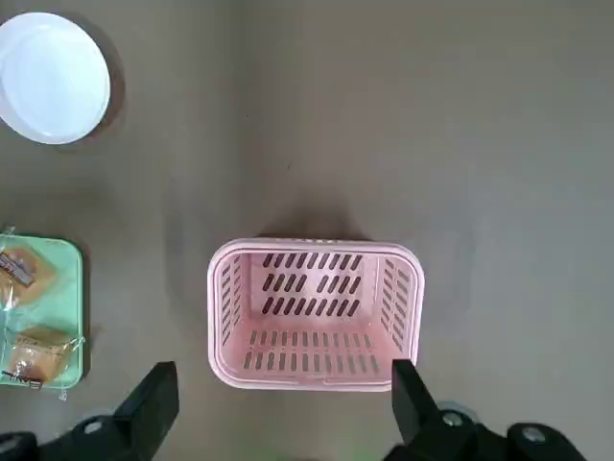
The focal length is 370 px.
Q1. Swinging the camera right or left: which one points it more at the white plate at column 54, row 72?
A. right B. left
A1. B

Q2. A vertical line starts at the photo's centre and slides sideways. To cross the white plate at column 54, row 72 before reaching a side edge, which way should it slide, right or left?
A. left B. right
A2. A

